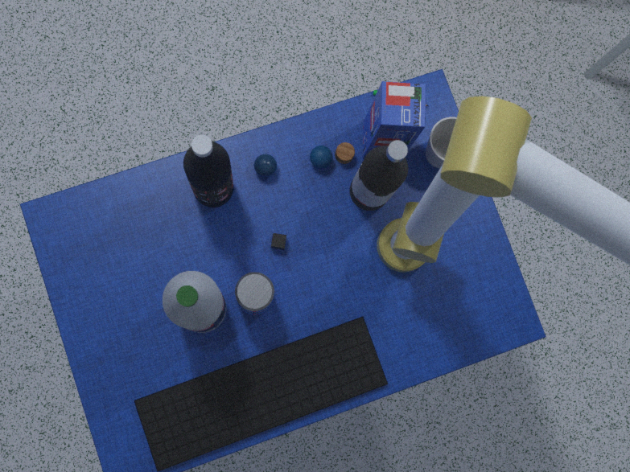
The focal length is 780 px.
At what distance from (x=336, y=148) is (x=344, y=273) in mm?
234

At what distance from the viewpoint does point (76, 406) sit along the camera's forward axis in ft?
7.04

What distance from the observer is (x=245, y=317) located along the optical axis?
142.0 centimetres

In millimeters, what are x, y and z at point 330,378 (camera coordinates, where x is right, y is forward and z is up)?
(27, 1401, -256)

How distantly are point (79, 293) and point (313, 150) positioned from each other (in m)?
0.50

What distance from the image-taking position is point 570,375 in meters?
2.26

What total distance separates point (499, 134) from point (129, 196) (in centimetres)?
84.8

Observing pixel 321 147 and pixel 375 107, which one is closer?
pixel 375 107

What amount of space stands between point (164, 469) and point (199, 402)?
5.05 inches

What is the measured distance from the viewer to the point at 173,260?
1426 millimetres

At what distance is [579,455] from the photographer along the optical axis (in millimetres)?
2227

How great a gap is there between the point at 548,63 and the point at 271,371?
1499mm

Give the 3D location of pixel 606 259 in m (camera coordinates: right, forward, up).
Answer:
(0.866, 2.319, -0.069)

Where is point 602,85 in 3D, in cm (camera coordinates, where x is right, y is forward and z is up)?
(88.4, 240.1, 46.3)

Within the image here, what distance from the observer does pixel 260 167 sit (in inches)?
56.07

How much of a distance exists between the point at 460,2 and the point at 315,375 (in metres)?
1.47

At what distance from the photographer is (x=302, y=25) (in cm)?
236.0

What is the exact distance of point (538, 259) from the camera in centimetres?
230.4

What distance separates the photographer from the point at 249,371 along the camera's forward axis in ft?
4.56
